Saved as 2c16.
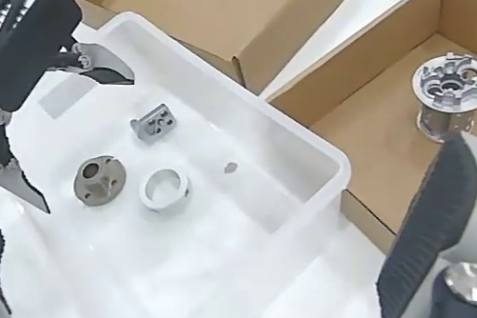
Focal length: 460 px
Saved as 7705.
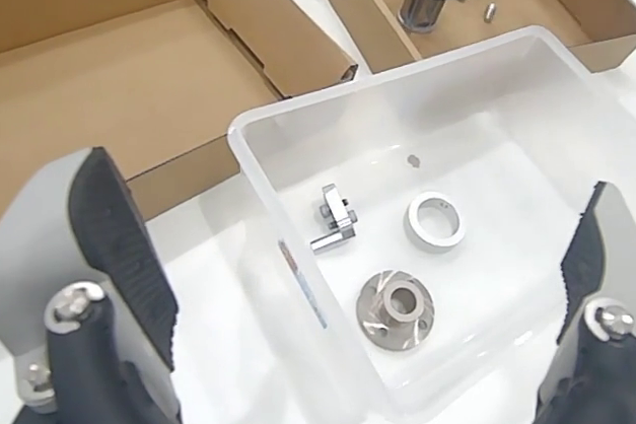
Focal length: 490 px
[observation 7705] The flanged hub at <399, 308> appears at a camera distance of 13.7 inches.
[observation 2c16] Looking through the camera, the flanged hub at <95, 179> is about 17.7 inches away.
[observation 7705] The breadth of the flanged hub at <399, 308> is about 2.3 inches.
